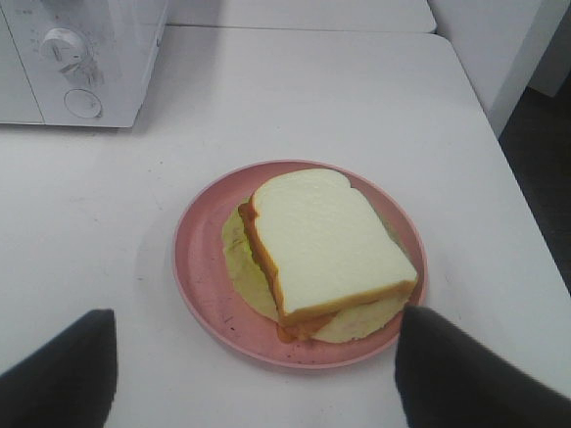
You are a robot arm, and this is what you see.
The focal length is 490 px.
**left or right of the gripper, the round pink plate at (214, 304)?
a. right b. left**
b

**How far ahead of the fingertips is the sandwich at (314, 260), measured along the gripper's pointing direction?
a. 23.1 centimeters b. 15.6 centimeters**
a

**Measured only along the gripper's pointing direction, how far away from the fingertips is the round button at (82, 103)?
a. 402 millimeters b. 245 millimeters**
a

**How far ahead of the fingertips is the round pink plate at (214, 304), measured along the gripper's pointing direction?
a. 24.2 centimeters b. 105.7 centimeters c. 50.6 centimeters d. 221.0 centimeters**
a

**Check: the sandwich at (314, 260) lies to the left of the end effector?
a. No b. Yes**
a

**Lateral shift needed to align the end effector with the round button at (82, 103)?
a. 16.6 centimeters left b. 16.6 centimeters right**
a

